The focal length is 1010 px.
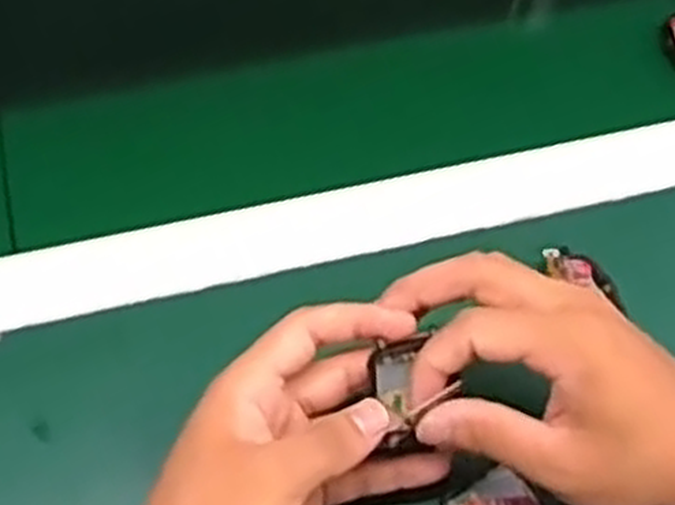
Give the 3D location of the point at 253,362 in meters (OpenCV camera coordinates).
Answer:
(-0.034, 0.044, 0.406)

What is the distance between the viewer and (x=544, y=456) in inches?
15.16

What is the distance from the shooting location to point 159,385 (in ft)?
1.578

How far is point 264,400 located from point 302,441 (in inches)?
0.99

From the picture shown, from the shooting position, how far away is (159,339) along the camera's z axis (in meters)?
0.490

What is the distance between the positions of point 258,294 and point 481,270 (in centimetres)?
13.9

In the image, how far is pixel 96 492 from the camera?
0.456 meters

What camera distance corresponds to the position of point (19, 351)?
1.578 ft

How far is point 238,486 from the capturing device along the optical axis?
0.373m

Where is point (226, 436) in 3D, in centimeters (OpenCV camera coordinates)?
(-4.3, 7.1, 39.1)

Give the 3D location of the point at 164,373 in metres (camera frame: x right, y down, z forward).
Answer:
(-0.083, 0.058, 0.483)

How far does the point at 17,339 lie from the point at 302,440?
0.576 feet

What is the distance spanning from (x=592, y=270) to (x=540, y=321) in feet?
0.419

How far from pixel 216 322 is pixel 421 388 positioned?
13.4 cm

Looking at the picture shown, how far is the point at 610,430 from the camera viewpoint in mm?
380

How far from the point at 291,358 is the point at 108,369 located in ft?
0.390

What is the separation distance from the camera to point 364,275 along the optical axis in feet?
1.693

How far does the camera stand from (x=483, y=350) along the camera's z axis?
0.389 m
